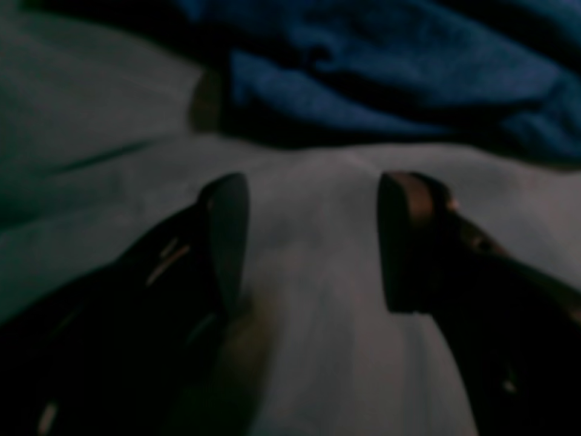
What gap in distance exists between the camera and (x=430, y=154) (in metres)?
0.184

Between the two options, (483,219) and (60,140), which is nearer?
(60,140)

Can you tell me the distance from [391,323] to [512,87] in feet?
0.557

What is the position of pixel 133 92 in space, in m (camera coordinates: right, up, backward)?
(-0.058, 0.047, -0.129)

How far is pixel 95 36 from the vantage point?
12.7 cm

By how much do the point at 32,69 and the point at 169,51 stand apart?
45 millimetres

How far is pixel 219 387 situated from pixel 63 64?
12.7 cm

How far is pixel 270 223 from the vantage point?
14.1 cm

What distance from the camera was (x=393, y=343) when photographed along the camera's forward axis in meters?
0.150

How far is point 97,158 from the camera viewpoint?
0.122 metres

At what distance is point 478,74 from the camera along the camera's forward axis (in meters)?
0.187

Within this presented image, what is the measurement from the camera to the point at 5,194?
0.365 feet

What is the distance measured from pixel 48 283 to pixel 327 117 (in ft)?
0.409

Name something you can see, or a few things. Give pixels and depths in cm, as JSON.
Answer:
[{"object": "t-shirt", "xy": [442, 79], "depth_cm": 17.7}]

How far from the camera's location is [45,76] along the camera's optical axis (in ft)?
0.395

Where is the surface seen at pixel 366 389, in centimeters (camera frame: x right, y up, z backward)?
(3.4, -7.6, -14.2)

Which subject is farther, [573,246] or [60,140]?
[573,246]
